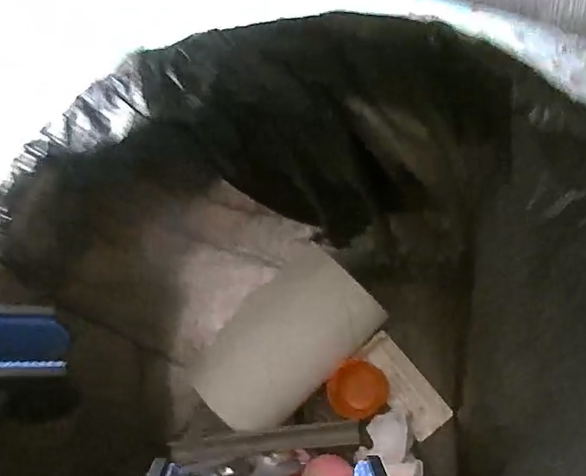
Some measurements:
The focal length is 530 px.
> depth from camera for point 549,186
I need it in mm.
129
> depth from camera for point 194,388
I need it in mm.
262
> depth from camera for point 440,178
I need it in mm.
184
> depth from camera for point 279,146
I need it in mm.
191
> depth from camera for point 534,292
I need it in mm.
146
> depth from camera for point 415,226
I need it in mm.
230
